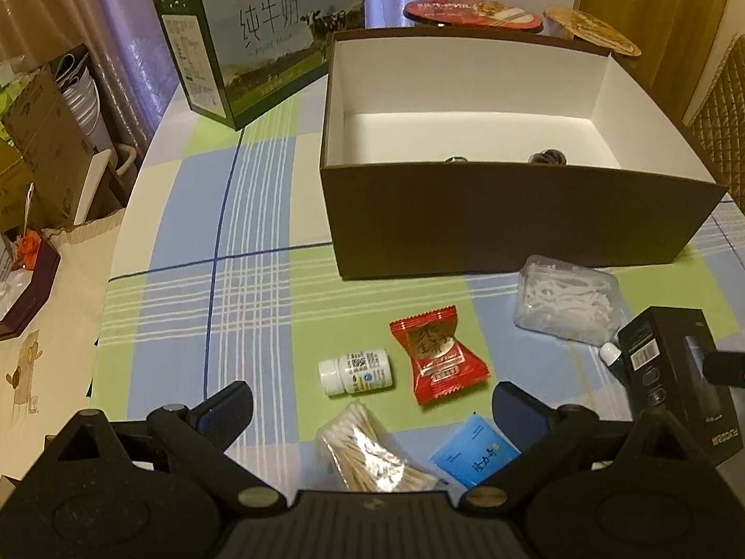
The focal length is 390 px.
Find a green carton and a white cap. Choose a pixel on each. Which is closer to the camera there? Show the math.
Green carton: at (248, 28), depth ≈ 35.9 cm
White cap: at (329, 372), depth ≈ 25.2 cm
Compare the depths: 25.2 < 35.9
Answer: white cap
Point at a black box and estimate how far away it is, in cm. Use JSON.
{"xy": [665, 344], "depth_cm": 20.0}
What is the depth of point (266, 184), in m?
0.388
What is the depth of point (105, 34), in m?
0.986
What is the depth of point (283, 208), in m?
0.366
